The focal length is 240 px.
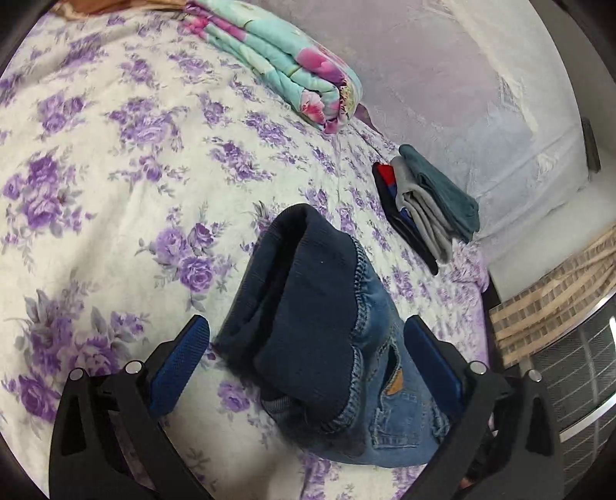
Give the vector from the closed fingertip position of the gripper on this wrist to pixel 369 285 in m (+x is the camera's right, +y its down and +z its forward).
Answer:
(0.037, -0.016, 0.002)

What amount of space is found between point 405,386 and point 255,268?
160 mm

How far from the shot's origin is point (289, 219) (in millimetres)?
139

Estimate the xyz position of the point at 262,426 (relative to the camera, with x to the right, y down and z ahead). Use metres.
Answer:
(-0.021, 0.085, 0.092)

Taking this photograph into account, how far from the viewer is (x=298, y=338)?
90 millimetres

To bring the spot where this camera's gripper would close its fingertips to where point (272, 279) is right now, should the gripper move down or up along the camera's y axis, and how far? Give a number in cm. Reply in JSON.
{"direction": "up", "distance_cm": 2.0}

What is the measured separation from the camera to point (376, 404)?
126 millimetres

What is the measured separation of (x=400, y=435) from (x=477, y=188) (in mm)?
924

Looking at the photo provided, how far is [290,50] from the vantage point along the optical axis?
299 millimetres

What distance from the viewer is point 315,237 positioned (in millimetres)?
123

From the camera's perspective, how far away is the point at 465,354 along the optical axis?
0.498 metres

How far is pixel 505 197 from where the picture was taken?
27.99 inches

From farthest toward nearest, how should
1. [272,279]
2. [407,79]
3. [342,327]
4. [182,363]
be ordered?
[407,79]
[272,279]
[342,327]
[182,363]

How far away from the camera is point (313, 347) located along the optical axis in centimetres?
9.1

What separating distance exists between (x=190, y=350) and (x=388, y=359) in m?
0.141

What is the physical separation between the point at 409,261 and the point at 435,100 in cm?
60.6

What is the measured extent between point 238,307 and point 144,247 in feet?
0.188

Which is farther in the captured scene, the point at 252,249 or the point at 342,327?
the point at 252,249

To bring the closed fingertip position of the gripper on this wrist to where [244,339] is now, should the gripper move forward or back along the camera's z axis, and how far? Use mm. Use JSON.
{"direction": "back", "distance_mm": 29}

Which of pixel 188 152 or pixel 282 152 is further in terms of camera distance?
pixel 282 152

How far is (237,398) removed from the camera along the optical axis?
0.092 metres

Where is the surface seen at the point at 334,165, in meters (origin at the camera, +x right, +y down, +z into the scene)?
(0.042, -0.126, 0.324)

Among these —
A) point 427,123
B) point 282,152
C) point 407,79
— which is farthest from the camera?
point 427,123

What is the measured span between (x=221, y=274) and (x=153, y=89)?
180 mm

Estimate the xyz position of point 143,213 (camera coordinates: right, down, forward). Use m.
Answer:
(-0.086, -0.021, 0.103)

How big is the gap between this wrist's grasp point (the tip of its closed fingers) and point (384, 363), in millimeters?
72

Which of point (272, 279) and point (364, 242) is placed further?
point (364, 242)
